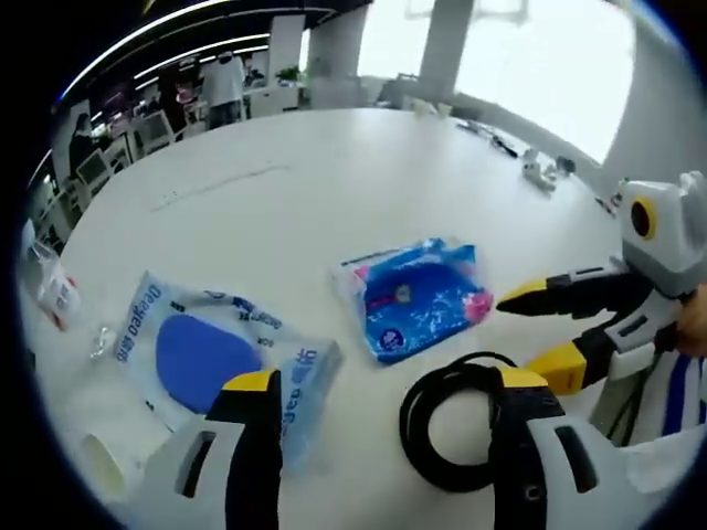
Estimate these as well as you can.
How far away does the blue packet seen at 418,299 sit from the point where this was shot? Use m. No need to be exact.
0.20 metres
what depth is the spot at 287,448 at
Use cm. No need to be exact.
10 centimetres
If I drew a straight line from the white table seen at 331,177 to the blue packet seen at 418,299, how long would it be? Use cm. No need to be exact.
26 centimetres
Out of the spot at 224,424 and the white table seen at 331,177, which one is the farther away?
the white table seen at 331,177
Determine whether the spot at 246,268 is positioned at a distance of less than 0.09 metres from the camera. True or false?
false
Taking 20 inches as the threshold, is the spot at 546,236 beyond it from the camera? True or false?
false
